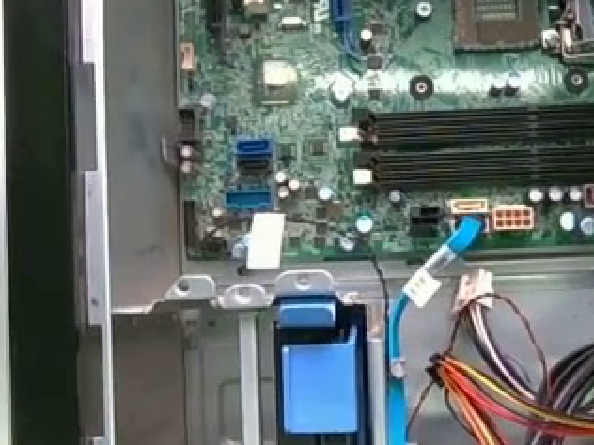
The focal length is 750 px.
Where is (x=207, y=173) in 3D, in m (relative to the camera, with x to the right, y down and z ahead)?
(-0.043, -0.024, 0.374)

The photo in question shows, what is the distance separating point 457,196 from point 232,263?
0.115 m

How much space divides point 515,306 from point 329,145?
0.400ft

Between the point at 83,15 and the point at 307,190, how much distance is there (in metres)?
0.160

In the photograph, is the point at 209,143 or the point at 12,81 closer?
the point at 12,81

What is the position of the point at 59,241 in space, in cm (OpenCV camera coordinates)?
(-6.7, 0.6, 21.7)

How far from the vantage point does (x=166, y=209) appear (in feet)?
1.171

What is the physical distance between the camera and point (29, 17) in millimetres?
223

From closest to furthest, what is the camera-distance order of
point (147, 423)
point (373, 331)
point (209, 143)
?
point (373, 331) → point (147, 423) → point (209, 143)

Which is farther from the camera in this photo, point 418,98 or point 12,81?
point 418,98

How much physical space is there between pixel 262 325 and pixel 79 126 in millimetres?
79

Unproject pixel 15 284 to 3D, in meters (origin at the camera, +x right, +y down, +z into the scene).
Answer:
(-0.079, 0.018, 0.217)

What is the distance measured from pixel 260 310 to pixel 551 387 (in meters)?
0.153

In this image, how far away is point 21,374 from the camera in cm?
21.5

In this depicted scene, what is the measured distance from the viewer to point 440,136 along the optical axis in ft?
1.164

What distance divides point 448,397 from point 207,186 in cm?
15.5

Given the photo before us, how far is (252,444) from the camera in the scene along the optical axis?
0.223m

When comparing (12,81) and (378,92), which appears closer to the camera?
(12,81)

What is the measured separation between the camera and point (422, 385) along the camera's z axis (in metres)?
0.362

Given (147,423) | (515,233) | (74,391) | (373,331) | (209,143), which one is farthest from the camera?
(209,143)

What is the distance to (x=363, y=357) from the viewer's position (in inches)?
9.02

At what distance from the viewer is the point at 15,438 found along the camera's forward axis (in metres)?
0.213

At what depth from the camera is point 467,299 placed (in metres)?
0.350
